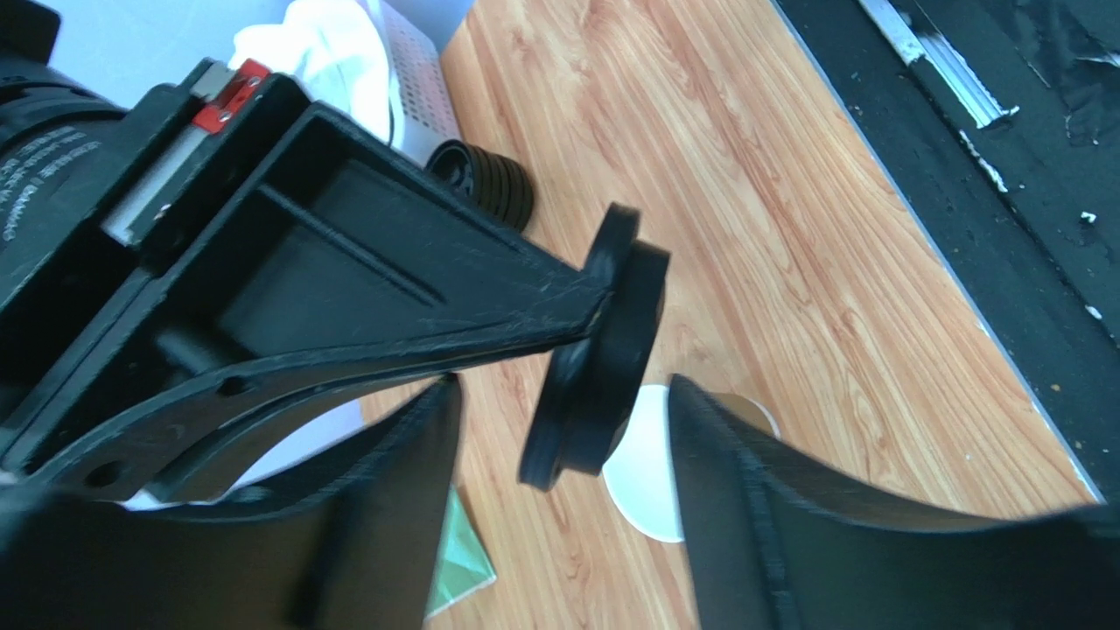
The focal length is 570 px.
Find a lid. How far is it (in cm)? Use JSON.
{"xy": [605, 354], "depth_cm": 12.9}
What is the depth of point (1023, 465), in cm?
27.9
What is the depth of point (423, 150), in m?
0.561
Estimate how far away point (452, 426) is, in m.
0.133
